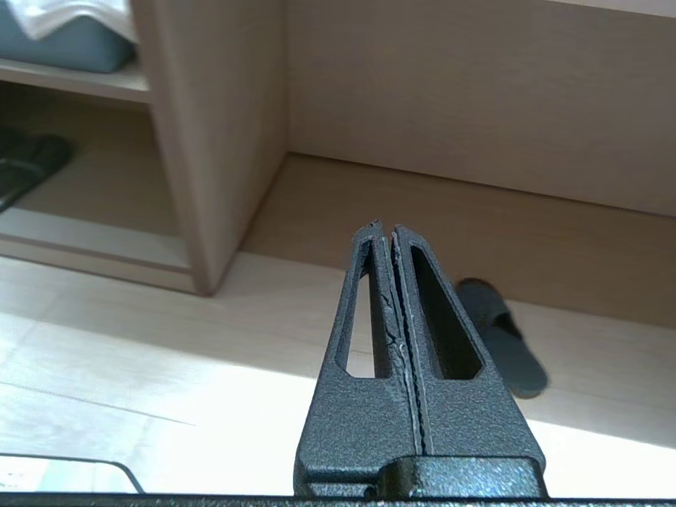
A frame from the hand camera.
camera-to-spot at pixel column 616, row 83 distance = 95.5 centimeters.
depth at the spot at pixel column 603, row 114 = 100.7 centimeters.
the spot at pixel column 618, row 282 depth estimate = 99.0 centimeters.
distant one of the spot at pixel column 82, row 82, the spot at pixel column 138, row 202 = The spot at pixel column 138, row 202.
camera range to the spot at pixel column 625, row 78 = 94.4 centimeters.
